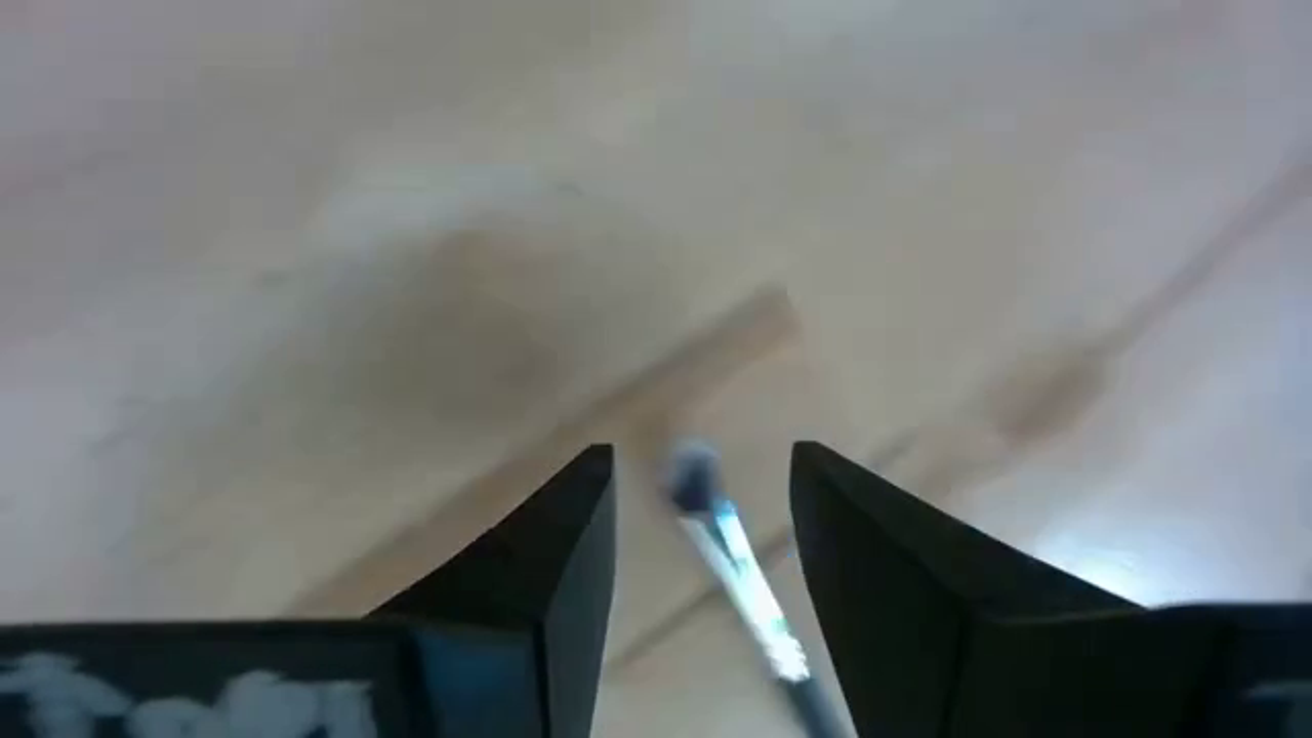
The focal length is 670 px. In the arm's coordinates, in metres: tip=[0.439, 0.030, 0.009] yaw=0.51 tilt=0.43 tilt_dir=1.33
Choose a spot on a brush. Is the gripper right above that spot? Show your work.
Brush: pixel (722, 552)
Spot straight below the gripper: (676, 456)
Gap right in the picture ≈ 0.009 m
Gap up in the picture ≈ -0.020 m
Picture right, in the arm's axes = (cos(yaw), sin(yaw)) = (cos(0.51), sin(0.51)) = (0.873, 0.488)
Picture up, in the arm's axes = (-sin(yaw), cos(yaw)) = (-0.488, 0.873)
Move = gap right · picture right + gap up · picture up = 0.009 · (0.873, 0.488) + (-0.020) · (-0.488, 0.873) = (0.018, -0.013) m
Target = tip + move = (0.439, 0.030) + (0.018, -0.013) = (0.457, 0.017) m
Length of the move = √(0.018² + (-0.013)²) = 0.022 m
Lined up (within 0.02 m)? 0.022 ≥ 0.02, so no
